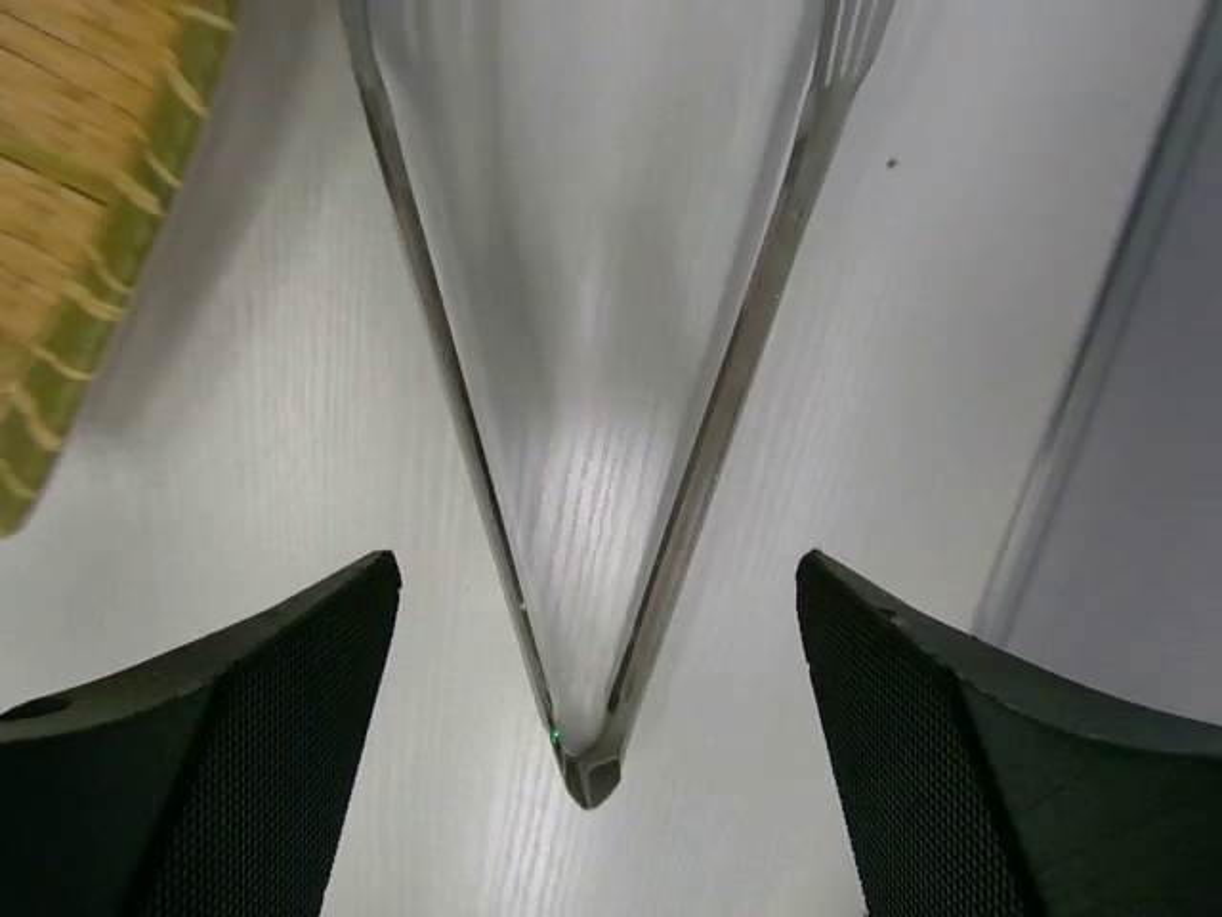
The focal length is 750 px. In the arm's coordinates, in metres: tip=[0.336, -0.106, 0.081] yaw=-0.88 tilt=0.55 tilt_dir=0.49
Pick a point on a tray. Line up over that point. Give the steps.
Tray: pixel (77, 190)
Going straight down, the gripper lands at: (562, 449)
Offset right in the picture ≈ -0.108 m
Offset up in the picture ≈ 0.070 m
Picture right, in the arm's axes = (cos(yaw), sin(yaw)) = (cos(-0.88), sin(-0.88)) = (0.637, -0.771)
Picture up, in the arm's axes = (-sin(yaw), cos(yaw)) = (0.771, 0.637)
Move = offset right * picture right + offset up * picture up = -0.108 * (0.637, -0.771) + 0.070 * (0.771, 0.637) = (-0.015, 0.128) m
New position = tip + move = (0.336, -0.106) + (-0.015, 0.128) = (0.321, 0.022) m
Distance to move = sqrt((-0.015)^2 + 0.128^2) = 0.129 m
Lined up already (within 0.02 m)? 0.129 >= 0.02, so no
